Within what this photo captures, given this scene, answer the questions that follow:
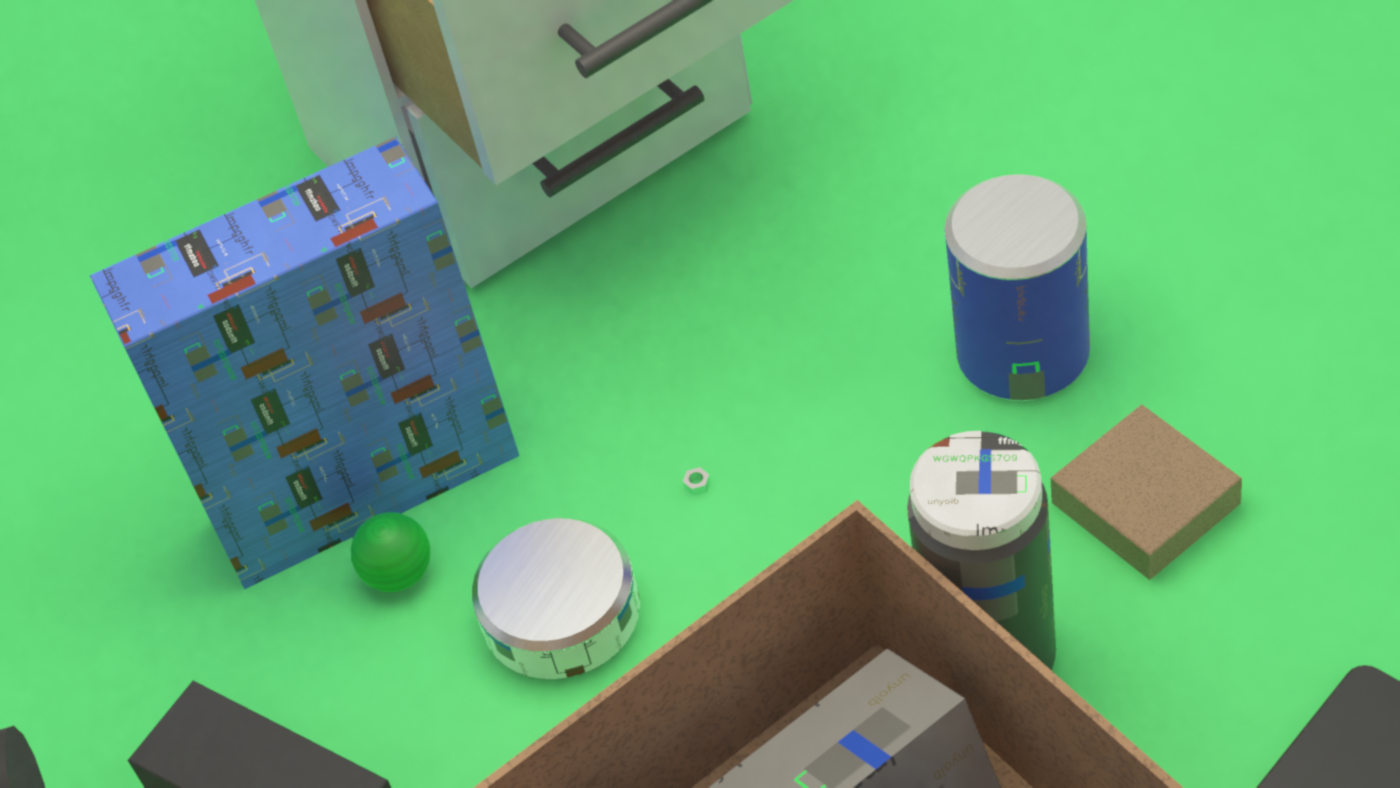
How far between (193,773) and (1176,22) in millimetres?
751

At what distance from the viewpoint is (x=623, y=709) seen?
1.162 m

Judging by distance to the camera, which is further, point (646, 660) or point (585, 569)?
point (585, 569)

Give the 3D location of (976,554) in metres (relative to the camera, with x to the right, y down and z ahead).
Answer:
(0.128, 0.074, 1.151)

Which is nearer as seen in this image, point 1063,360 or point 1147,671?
point 1147,671

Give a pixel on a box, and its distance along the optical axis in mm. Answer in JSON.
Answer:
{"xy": [1146, 491], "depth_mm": 1294}

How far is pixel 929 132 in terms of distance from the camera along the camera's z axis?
1.511 m

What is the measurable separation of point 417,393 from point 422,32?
191 millimetres

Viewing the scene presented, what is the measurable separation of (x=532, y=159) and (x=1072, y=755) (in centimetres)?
42.3

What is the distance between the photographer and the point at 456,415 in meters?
1.350

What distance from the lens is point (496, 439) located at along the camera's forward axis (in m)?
1.378

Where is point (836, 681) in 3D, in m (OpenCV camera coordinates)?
(0.070, 0.147, 1.272)

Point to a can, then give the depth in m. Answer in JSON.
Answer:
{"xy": [556, 598], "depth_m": 1.290}

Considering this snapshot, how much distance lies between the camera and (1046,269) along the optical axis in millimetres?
1288

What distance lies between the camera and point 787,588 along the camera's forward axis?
119.4 centimetres

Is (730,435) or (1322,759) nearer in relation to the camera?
(1322,759)

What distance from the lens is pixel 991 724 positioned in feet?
3.983

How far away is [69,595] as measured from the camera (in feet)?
4.530

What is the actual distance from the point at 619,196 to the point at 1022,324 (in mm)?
306
